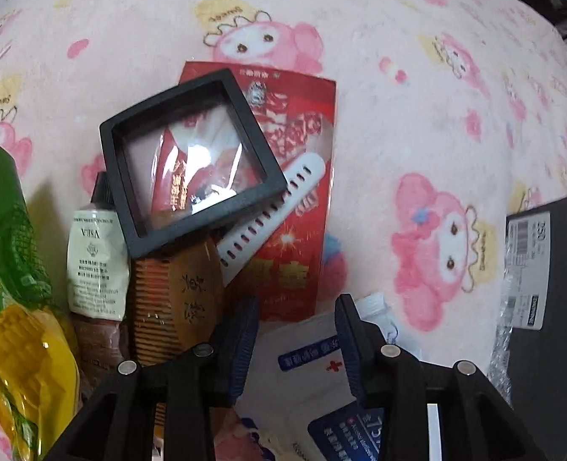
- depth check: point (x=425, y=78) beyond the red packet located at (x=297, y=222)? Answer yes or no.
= Yes
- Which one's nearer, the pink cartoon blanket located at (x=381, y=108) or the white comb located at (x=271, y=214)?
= white comb
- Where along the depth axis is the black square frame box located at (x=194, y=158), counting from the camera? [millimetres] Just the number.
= 125
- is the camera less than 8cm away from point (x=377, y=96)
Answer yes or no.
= No
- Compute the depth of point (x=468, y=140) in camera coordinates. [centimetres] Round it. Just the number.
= 18
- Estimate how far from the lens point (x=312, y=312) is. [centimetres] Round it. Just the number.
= 13
